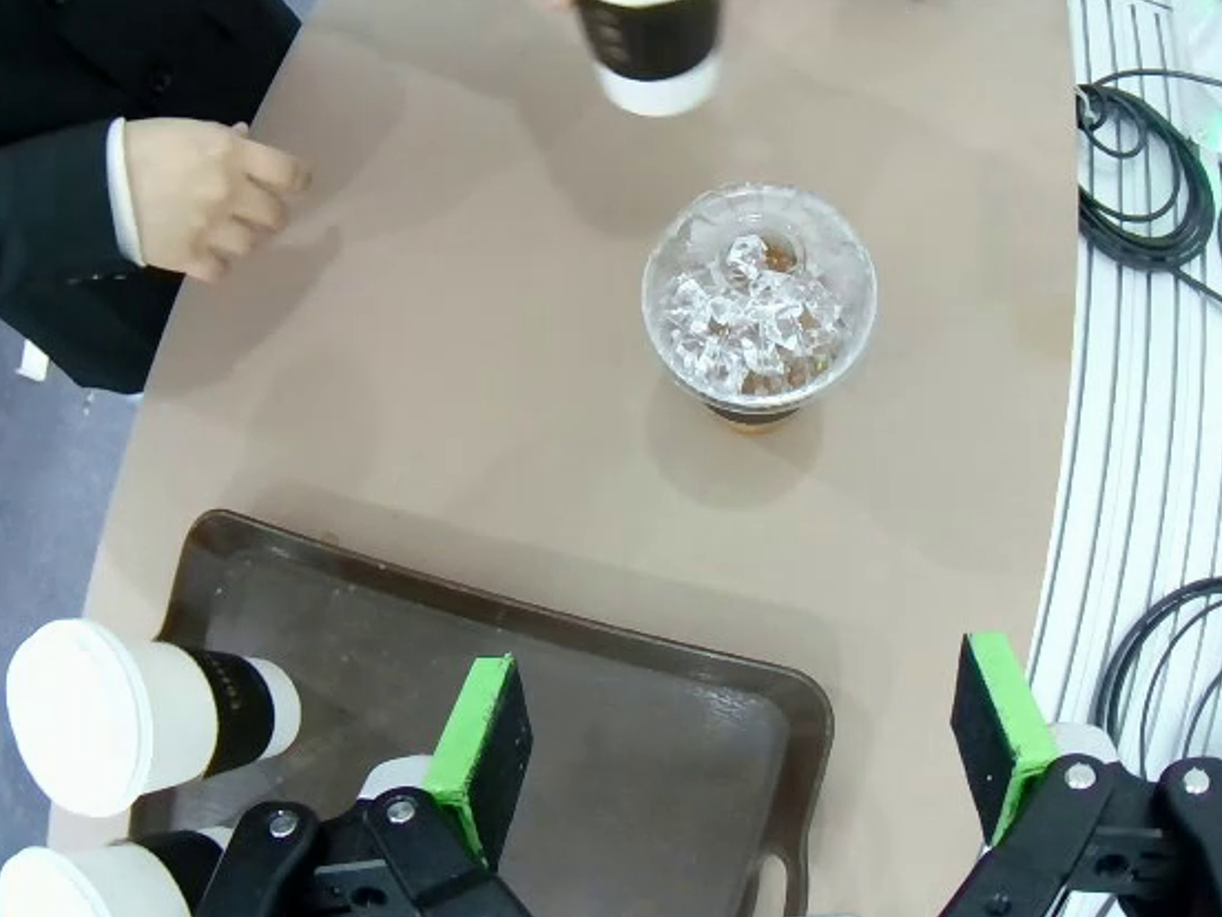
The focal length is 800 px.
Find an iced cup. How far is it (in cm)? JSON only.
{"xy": [760, 304], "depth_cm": 32.6}
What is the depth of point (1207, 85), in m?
0.49
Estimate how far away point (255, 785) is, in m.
0.43
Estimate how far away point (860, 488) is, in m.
0.43
